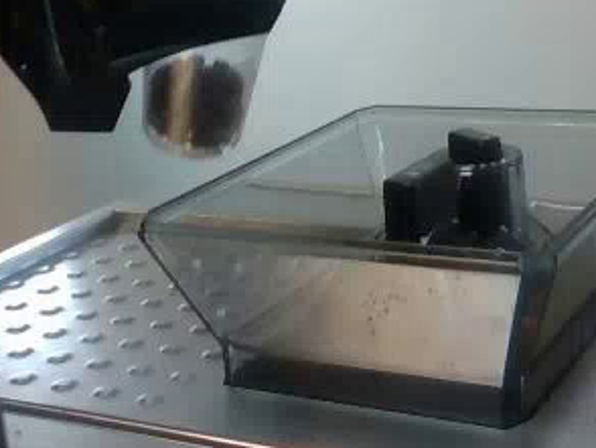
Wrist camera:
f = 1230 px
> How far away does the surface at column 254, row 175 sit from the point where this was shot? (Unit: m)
About 0.431 m
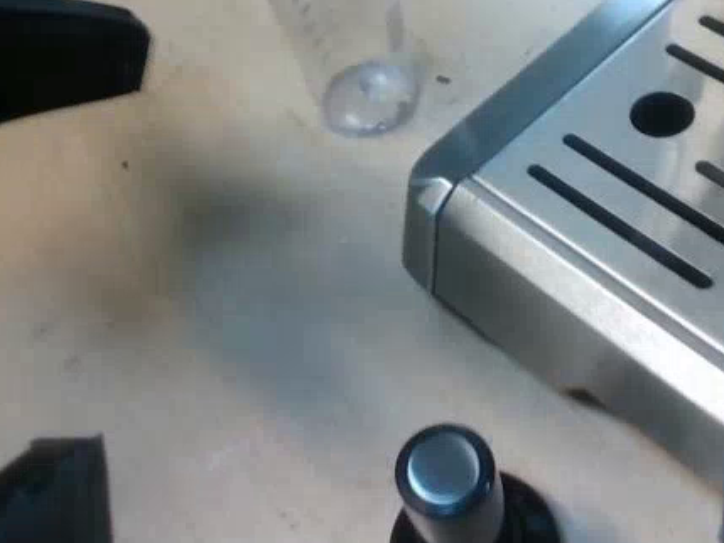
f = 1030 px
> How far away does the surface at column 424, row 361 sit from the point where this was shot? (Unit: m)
About 0.344 m
